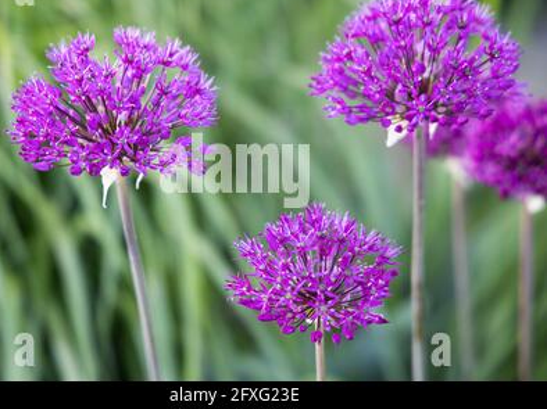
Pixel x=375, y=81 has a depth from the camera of 20.1 in.
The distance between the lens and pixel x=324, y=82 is 20.6 in.
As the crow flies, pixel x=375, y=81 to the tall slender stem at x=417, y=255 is 3.1 in.
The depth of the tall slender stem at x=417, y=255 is 21.0 in.
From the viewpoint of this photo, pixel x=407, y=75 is 20.0 in away.
